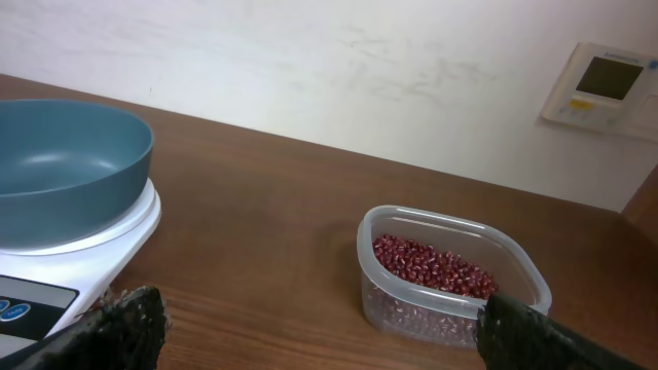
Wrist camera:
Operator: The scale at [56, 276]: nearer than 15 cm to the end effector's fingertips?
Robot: No
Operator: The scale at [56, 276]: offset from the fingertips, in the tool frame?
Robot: Left 20.5 cm, down 9.7 cm, forward 12.5 cm
